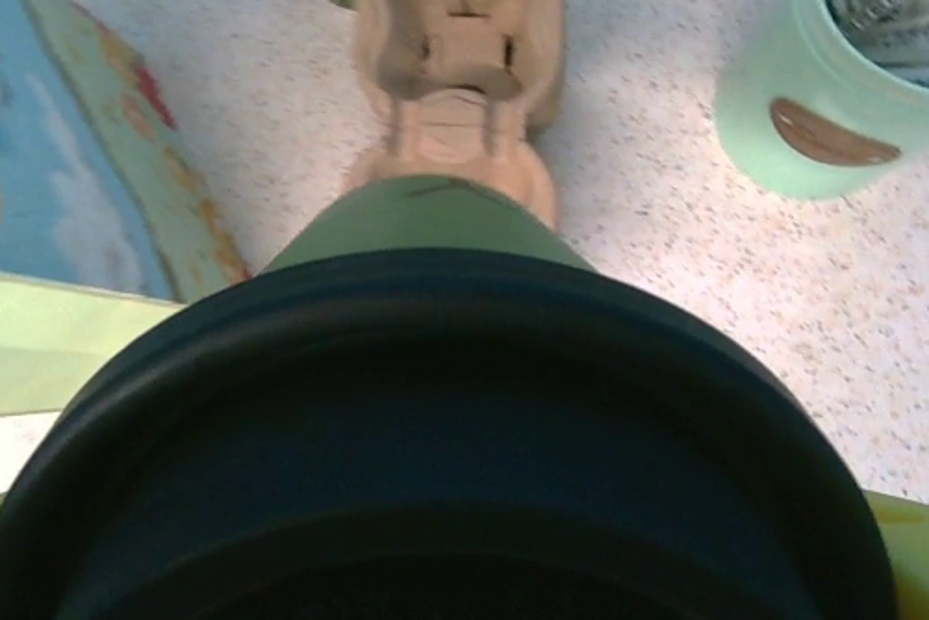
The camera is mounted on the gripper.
Q: If the image were mirrored left to right before planning, on which side, left or right, would the green cup at pixel x=814, y=121 appear?
(1) left
(2) right
A: 1
Q: Exchanging the green cup at pixel x=814, y=121 with the brown pulp cup carrier at pixel x=460, y=25, does the brown pulp cup carrier at pixel x=460, y=25 travel toward the image's right or left side?
(1) right
(2) left
A: 1
